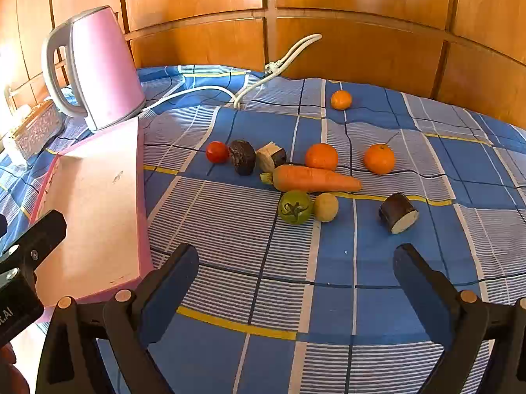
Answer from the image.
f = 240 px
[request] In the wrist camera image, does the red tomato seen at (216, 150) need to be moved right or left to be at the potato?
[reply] right
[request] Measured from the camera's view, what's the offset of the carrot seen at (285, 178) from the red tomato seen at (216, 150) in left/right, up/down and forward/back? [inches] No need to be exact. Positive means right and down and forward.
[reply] [+3, +1, -1]
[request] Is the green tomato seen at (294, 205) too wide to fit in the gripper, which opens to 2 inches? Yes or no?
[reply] no
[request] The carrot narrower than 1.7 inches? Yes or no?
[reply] yes
